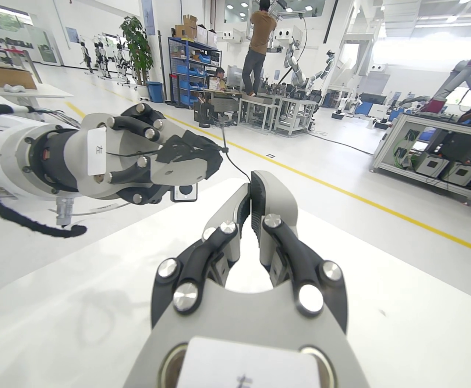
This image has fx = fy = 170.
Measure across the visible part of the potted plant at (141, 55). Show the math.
Physical span ≈ 57.5 cm
Edges: (130, 58), (151, 53)
Span in the image = √((151 - 130)² + (58 - 53)²) = 22 px
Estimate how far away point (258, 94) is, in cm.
387.6
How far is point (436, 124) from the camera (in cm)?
222.4
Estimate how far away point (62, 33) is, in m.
4.56
